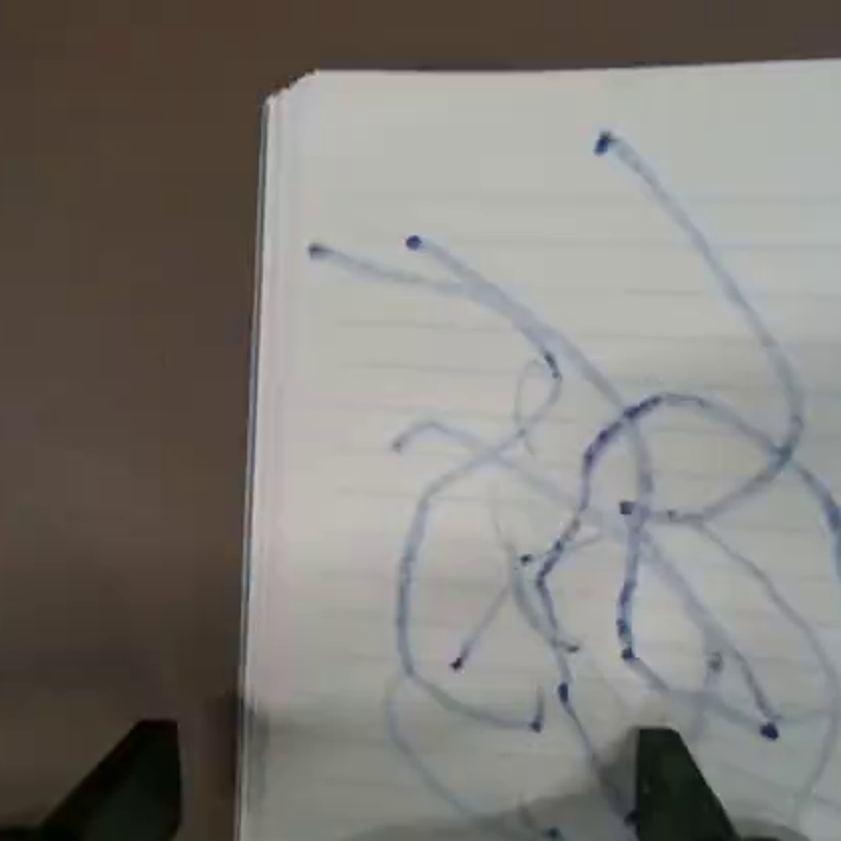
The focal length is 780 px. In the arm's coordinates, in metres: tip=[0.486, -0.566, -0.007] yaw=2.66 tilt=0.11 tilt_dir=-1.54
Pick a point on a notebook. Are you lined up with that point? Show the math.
Notebook: at (662, 375)
Spot straight below the gripper: (411, 736)
Gap right in the picture ≈ 0.047 m
Gap up in the picture ≈ 0.071 m
Picture right, in the arm's axes = (cos(yaw), sin(yaw)) = (cos(2.66), sin(2.66)) = (-0.886, 0.463)
Picture up, in the arm's axes = (-sin(yaw), cos(yaw)) = (-0.463, -0.886)
Move = gap right × picture right + gap up × picture up = 0.047 × (-0.886, 0.463) + 0.071 × (-0.463, -0.886) = (-0.075, -0.041) m
New position = tip + move = (0.486, -0.566) + (-0.075, -0.041) = (0.411, -0.607) m
Distance to move = √((-0.075)² + (-0.041)²) = 0.085 m
Lined up (within 0.02 m)? 0.085 ≥ 0.02, so no
